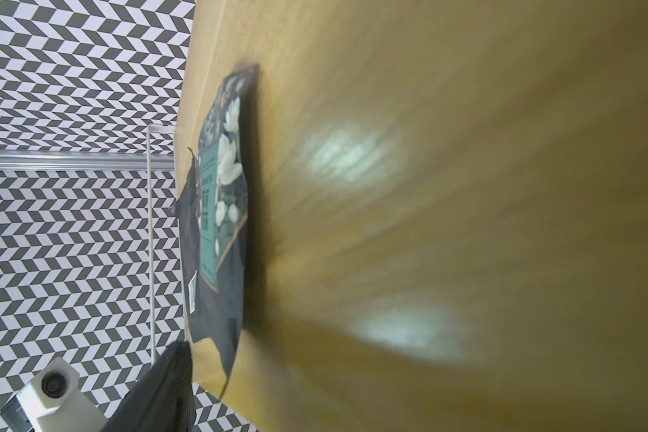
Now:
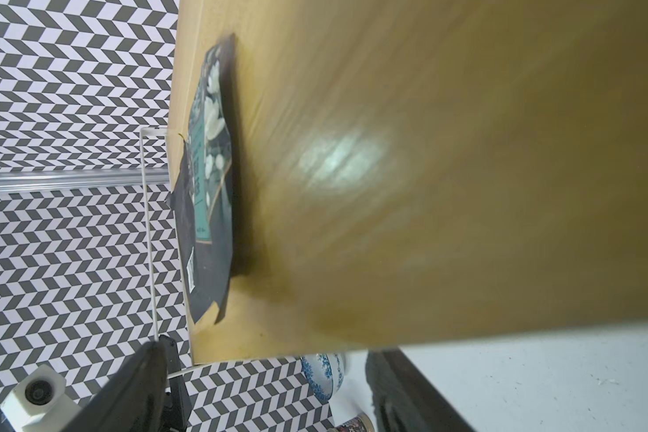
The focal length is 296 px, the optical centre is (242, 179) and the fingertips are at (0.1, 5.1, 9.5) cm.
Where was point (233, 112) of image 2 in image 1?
[251, 154]
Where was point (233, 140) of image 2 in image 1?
[250, 189]
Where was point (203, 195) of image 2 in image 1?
[212, 237]
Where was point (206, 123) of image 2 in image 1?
[220, 162]
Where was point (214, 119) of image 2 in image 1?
[229, 162]
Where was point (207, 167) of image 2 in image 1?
[218, 213]
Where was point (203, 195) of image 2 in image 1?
[212, 238]
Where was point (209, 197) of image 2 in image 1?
[219, 246]
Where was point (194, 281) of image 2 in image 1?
[195, 304]
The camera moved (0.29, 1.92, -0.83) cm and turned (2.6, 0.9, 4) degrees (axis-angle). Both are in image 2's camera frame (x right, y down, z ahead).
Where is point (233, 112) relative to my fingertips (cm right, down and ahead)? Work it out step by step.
Same point in image 1: (251, 154)
Lens distortion: small
Corrected for the turn = (251, 154) rotated by (-2.6, -0.9, -4) degrees = (245, 167)
Shift in y = 167 - 112 = 55 px
Pixels from centre = 167 - 179 = -12 px
Depth = (focal length * move down - pixels from centre * move ahead) / shift = (296 * 1.92 - (-12) * (-0.83)) / 55 = (568.32 - 9.96) / 55 = 558.36 / 55 = 10.2 cm
Right of the camera: about -0.3 cm
Down from the camera: about -2.1 cm
From the fingertips = (right, down, depth) - fingertips = (-0.3, -2.1, 10.2) - (0.1, 5.1, 9.5) = (-0.4, -7.2, 0.7) cm
Would the fingertips close on that exact spot? no
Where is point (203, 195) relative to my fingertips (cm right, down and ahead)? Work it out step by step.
Same point in image 1: (212, 237)
Lens distortion: small
Corrected for the turn = (212, 237) rotated by (-2.6, -0.9, -4) degrees = (212, 253)
Shift in y = 253 - 195 = 58 px
Pixels from centre = 253 - 179 = 74 px
Depth = (focal length * move down - pixels from centre * move ahead) / shift = (296 * 1.92 - 74 * (-0.83)) / 58 = (568.32 - (-61.42)) / 58 = 629.74 / 58 = 10.9 cm
Right of the camera = (x - centre x) * depth / focal length = (203 - 242) * 10.9 / 296 = -1.4 cm
Down from the camera = (y - centre y) * depth / focal length = (195 - 179) * 10.9 / 296 = 0.6 cm
From the fingertips = (right, down, depth) - fingertips = (-1.4, 0.6, 10.9) - (0.1, 5.1, 9.5) = (-1.5, -4.5, 1.4) cm
Would the fingertips close on that exact spot? no
